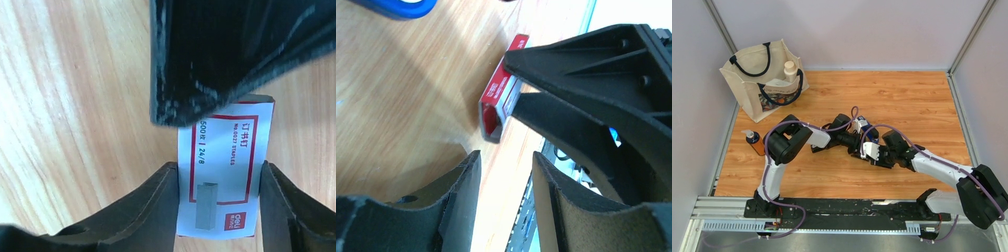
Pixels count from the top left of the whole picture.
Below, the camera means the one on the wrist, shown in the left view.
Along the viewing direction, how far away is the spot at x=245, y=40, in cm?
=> Roughly 7.4 cm
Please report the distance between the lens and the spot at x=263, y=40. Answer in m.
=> Roughly 0.074 m
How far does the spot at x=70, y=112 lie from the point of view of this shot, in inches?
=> Roughly 5.5 in
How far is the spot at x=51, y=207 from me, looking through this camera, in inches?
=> Roughly 6.0 in
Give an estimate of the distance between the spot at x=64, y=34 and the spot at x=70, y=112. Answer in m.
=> Roughly 0.031 m
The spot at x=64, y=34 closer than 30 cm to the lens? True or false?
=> True
